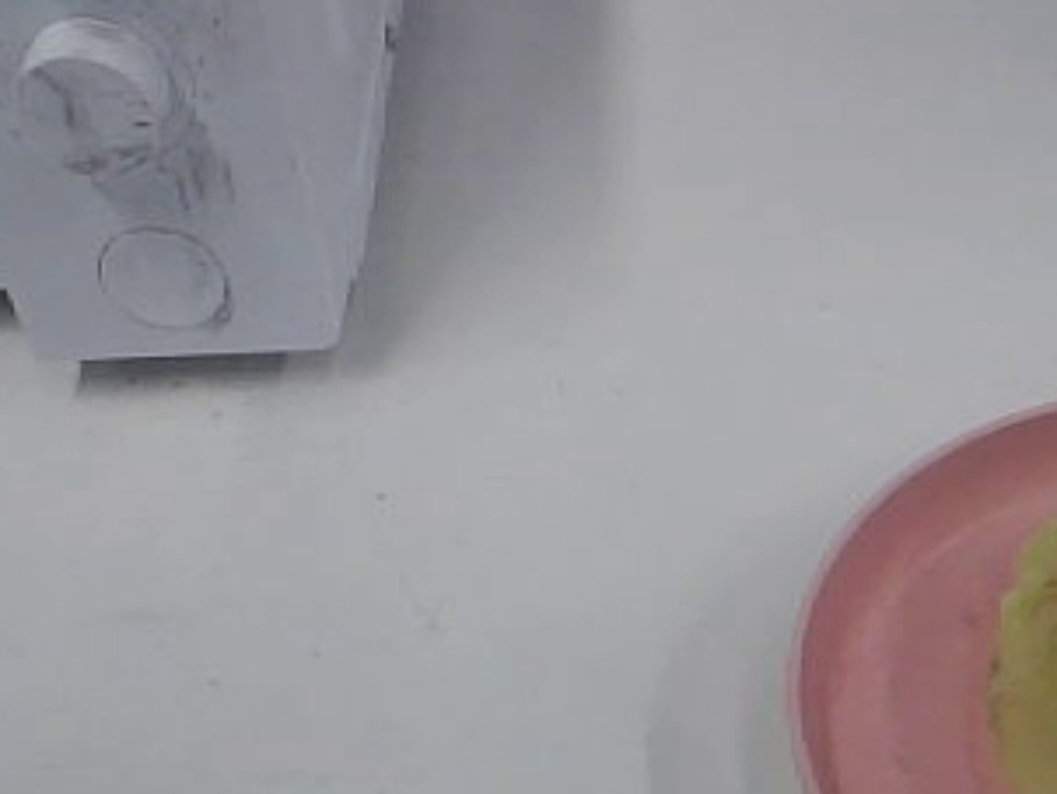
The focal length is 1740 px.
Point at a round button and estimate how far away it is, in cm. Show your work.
Pixel: (159, 274)
Edges: (99, 278), (225, 278)
Apparent span = 225 - 99 = 126 px
True span ~ 3.6 cm
Depth = focal length * true span / apparent span = 1740 * 3.6 / 126 = 49.7 cm
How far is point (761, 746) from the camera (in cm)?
44.1
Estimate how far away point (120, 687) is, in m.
0.46
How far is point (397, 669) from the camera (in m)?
0.46
